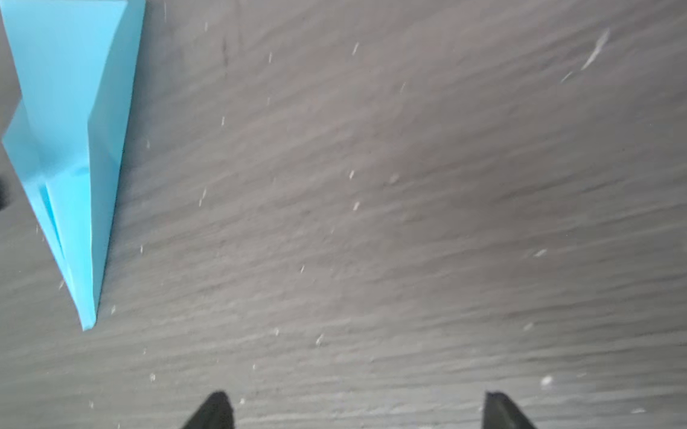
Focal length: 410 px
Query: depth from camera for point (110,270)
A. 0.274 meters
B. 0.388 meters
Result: A
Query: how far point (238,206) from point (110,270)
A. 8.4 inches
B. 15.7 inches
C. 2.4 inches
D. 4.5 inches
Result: D
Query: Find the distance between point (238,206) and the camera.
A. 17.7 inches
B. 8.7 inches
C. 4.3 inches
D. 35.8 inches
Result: B
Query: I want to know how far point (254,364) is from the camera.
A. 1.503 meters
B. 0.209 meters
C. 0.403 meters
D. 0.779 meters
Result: B
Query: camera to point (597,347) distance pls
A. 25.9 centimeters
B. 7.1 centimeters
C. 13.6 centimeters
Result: C
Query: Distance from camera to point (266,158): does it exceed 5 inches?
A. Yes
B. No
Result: A
